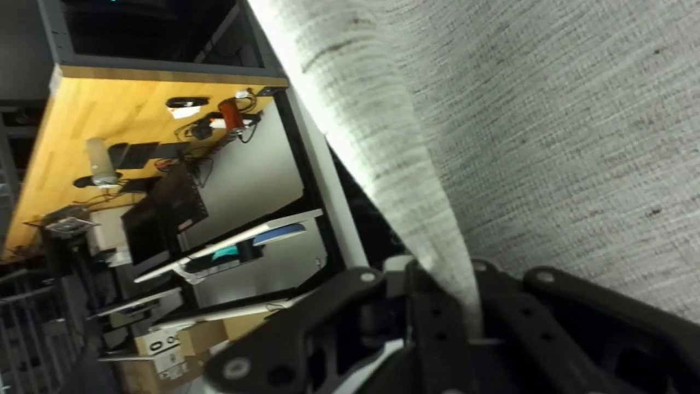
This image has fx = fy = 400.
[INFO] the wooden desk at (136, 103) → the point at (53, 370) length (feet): 12.3
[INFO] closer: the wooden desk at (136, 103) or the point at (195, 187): wooden desk at (136, 103)
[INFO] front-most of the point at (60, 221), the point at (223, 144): point at (223, 144)
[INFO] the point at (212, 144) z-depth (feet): 8.1
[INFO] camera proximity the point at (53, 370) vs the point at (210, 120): point at (210, 120)
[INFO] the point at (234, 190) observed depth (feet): 8.4
